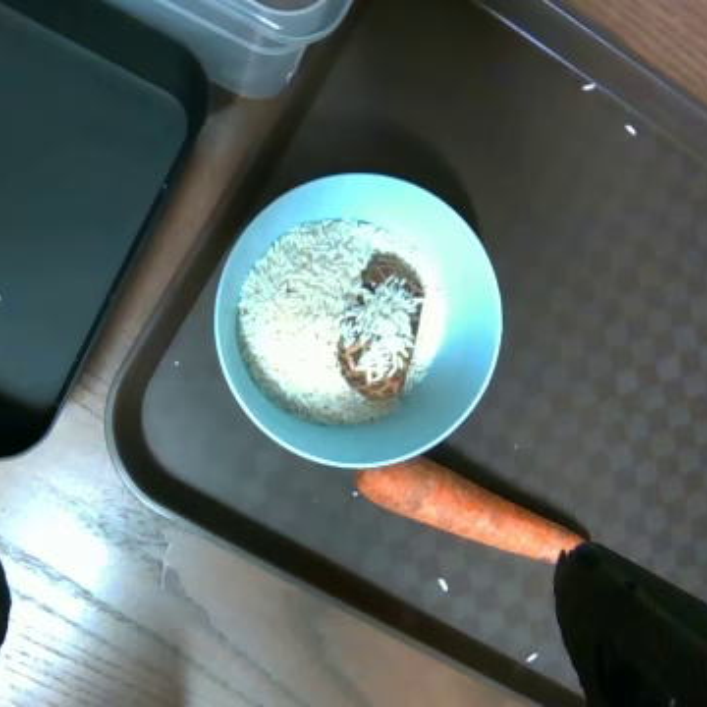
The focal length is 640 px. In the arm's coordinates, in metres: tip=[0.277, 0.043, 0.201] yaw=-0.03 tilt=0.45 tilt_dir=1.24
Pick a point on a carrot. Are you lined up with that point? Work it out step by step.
Carrot: at (411, 488)
Going straight down, the gripper lands at: (218, 414)
Offset right in the picture ≈ 0.085 m
Offset up in the picture ≈ -0.030 m
Picture right, in the arm's axes = (cos(yaw), sin(yaw)) = (cos(-0.03), sin(-0.03)) = (1.000, -0.030)
Picture up, in the arm's axes = (-sin(yaw), cos(yaw)) = (0.030, 1.000)
Move = offset right * picture right + offset up * picture up = 0.085 * (1.000, -0.030) + (-0.030) * (0.030, 1.000) = (0.084, -0.033) m
Target = tip + move = (0.277, 0.043) + (0.084, -0.033) = (0.361, 0.010) m
Length of the move = sqrt(0.084^2 + (-0.033)^2) = 0.090 m
Lined up (within 0.02 m)? 0.090 >= 0.02, so no
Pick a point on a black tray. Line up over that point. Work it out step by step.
Black tray: at (686, 421)
Going straight down, the gripper lands at: (218, 414)
Offset right in the picture ≈ 0.244 m
Offset up in the picture ≈ -0.006 m
Picture right, in the arm's axes = (cos(yaw), sin(yaw)) = (cos(-0.03), sin(-0.03)) = (1.000, -0.030)
Picture up, in the arm's axes = (-sin(yaw), cos(yaw)) = (0.030, 1.000)
Move = offset right * picture right + offset up * picture up = 0.244 * (1.000, -0.030) + (-0.006) * (0.030, 1.000) = (0.244, -0.013) m
Target = tip + move = (0.277, 0.043) + (0.244, -0.013) = (0.521, 0.030) m
Length of the move = sqrt(0.244^2 + (-0.013)^2) = 0.244 m
Already lined up (within 0.02 m)? 0.244 >= 0.02, so no
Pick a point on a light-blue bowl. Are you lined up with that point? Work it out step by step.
Light-blue bowl: at (381, 199)
Going straight down, the gripper lands at: (218, 414)
Offset right in the picture ≈ 0.069 m
Offset up in the picture ≈ 0.097 m
Picture right, in the arm's axes = (cos(yaw), sin(yaw)) = (cos(-0.03), sin(-0.03)) = (1.000, -0.030)
Picture up, in the arm's axes = (-sin(yaw), cos(yaw)) = (0.030, 1.000)
Move = offset right * picture right + offset up * picture up = 0.069 * (1.000, -0.030) + 0.097 * (0.030, 1.000) = (0.072, 0.095) m
Target = tip + move = (0.277, 0.043) + (0.072, 0.095) = (0.349, 0.138) m
Length of the move = sqrt(0.072^2 + 0.095^2) = 0.119 m
Lined up (within 0.02 m)? 0.119 >= 0.02, so no
